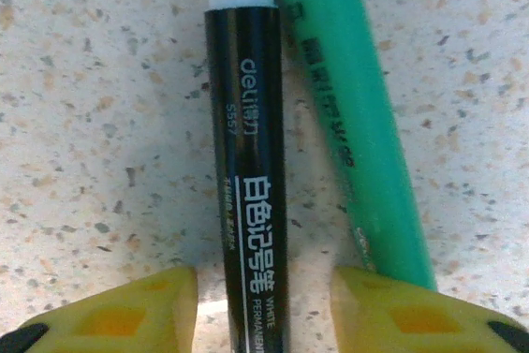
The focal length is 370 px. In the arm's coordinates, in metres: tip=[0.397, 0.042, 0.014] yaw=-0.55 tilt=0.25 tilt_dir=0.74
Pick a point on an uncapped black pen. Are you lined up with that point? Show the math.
Uncapped black pen: pixel (248, 201)
Where the gripper would land: (264, 285)
Gap right in the image ≈ -0.004 m
Gap up in the image ≈ 0.027 m
Image right, in the arm's axes = (cos(yaw), sin(yaw)) = (cos(-0.55), sin(-0.55)) = (0.853, -0.523)
Image up, in the arm's axes = (-sin(yaw), cos(yaw)) = (0.523, 0.853)
Move = gap right × image right + gap up × image up = -0.004 × (0.853, -0.523) + 0.027 × (0.523, 0.853) = (0.011, 0.025) m
Goal = tip + move = (0.397, 0.042) + (0.011, 0.025) = (0.408, 0.067) m
Distance to move = √(0.011² + 0.025²) = 0.027 m
Lined up (within 0.02 m)? 0.027 ≥ 0.02, so no
